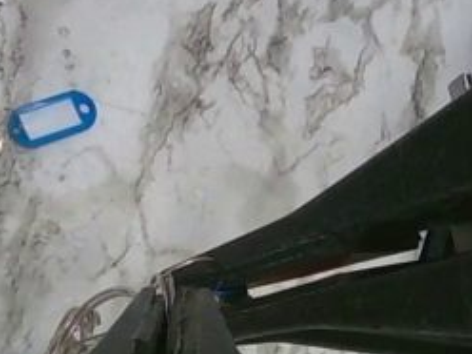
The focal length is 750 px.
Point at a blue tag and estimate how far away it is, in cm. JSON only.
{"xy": [46, 120], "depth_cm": 38.2}
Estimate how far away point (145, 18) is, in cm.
42.6
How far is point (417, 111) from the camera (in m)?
0.526
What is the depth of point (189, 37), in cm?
43.9
